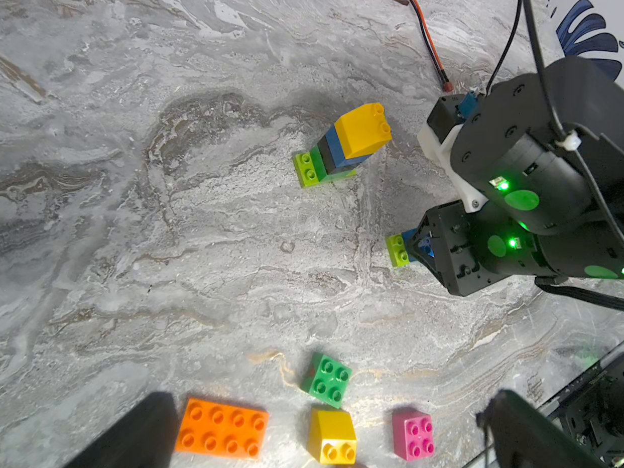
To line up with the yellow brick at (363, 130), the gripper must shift right.
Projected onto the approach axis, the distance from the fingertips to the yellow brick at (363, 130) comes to 21.7 cm.
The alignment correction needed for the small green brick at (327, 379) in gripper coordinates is 0.6 cm to the left and 15.8 cm down.
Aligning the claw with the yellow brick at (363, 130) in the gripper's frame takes 2.4 cm to the right and 2.4 cm up.
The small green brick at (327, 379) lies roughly 21.0 cm from the fingertips.
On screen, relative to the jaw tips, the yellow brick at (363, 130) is higher.
